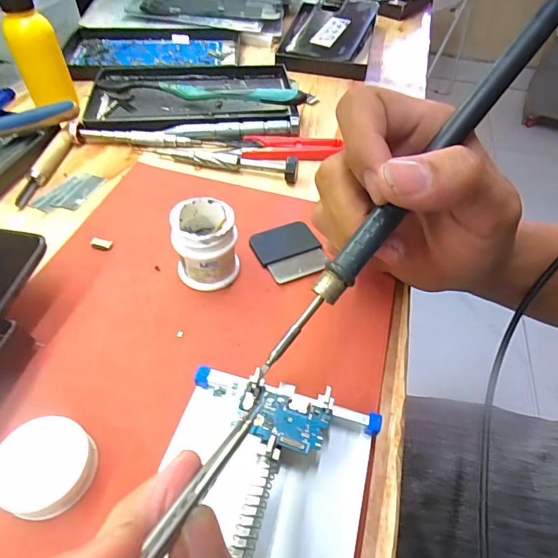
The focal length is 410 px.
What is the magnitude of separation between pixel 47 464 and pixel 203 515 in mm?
81

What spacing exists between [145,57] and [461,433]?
454 mm

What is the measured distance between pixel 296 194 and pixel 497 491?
0.25 meters

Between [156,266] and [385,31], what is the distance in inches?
18.15

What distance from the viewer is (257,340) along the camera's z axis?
20.9 centimetres

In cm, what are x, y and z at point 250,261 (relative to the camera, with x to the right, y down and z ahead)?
(-1.7, -1.1, 24.3)

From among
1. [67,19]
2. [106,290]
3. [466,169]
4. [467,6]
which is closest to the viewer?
[466,169]

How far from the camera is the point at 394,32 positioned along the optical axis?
0.52m

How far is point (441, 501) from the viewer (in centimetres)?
28.5

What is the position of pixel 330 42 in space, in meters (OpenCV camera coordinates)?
(0.055, -0.254, 0.441)

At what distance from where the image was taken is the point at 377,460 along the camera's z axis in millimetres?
181

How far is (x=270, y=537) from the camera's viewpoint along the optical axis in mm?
153

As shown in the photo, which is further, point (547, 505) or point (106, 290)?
point (547, 505)

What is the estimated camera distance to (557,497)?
0.932ft

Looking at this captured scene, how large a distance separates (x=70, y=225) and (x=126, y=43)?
27.5 cm

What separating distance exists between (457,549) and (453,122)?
281 millimetres

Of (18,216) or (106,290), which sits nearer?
(106,290)

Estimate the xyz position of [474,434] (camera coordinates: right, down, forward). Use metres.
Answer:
(0.148, 0.118, 0.311)

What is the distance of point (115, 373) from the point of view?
19.4 cm

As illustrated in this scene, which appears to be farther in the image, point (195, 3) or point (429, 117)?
point (195, 3)

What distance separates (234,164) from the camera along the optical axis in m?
0.30

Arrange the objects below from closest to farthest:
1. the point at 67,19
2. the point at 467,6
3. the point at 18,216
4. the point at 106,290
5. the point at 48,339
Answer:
the point at 48,339 → the point at 106,290 → the point at 18,216 → the point at 67,19 → the point at 467,6

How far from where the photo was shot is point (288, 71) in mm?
412
